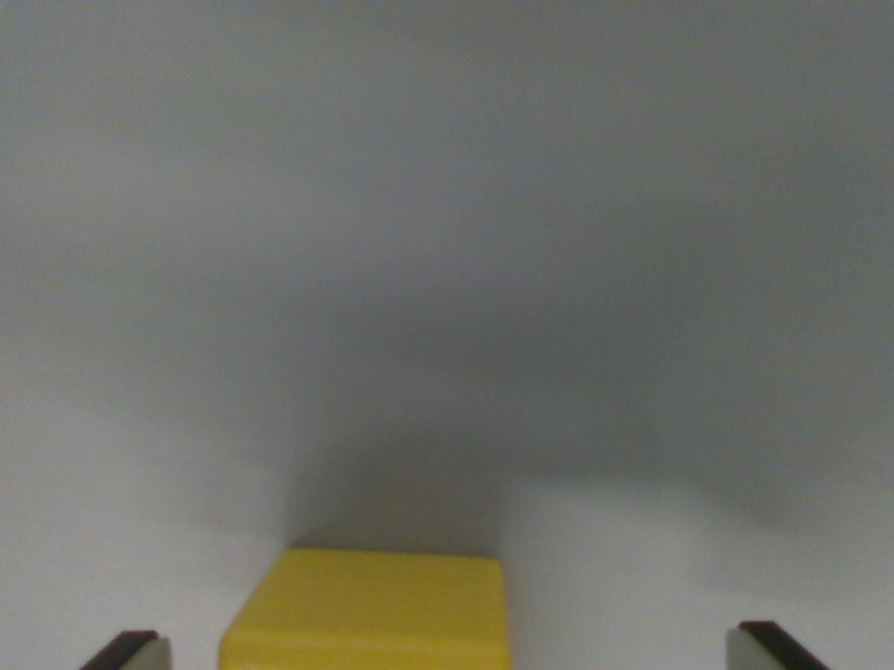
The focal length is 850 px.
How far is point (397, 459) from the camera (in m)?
0.171
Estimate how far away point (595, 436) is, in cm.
17.0
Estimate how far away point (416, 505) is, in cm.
17.1
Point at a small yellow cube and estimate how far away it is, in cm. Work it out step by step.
Location: (327, 610)
Opposite edges: (242, 609), (504, 609)
Size in pixels = 504 − 242 = 262 px
True size ≈ 4.4 cm
Depth = focal length × true size / size in pixels = 850 × 4.4 / 262 = 14.3 cm
